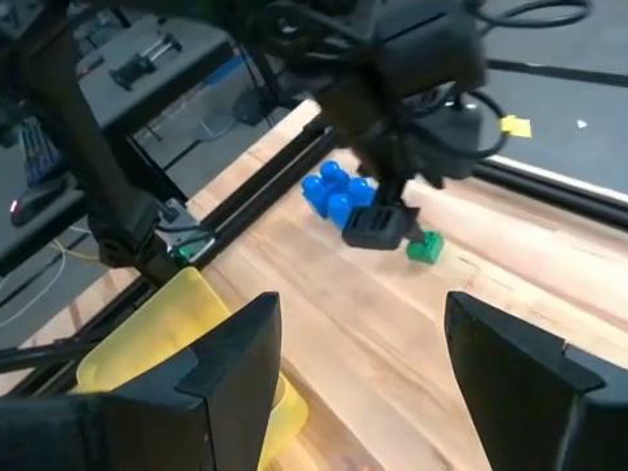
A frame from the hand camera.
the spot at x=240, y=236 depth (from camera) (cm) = 67
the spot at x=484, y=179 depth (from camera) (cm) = 52
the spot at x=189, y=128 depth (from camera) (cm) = 317
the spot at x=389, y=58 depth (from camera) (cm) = 29
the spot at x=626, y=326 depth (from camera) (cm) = 35
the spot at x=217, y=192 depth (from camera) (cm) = 77
